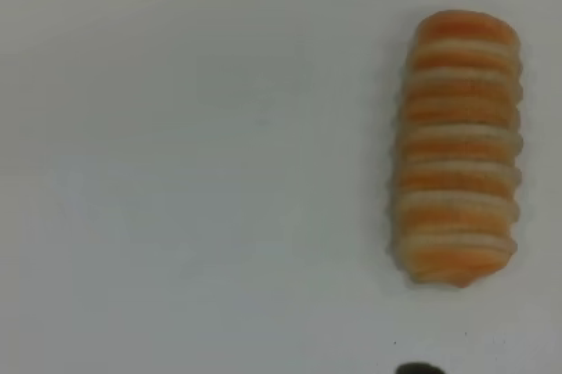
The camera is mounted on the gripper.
Seen from the camera, the bread at pixel 458,147 lies at a depth of 43 cm.
Based on the photo, the length of the bread at pixel 458,147 is estimated at 15 cm.
For the bread at pixel 458,147, the width is 6 cm.
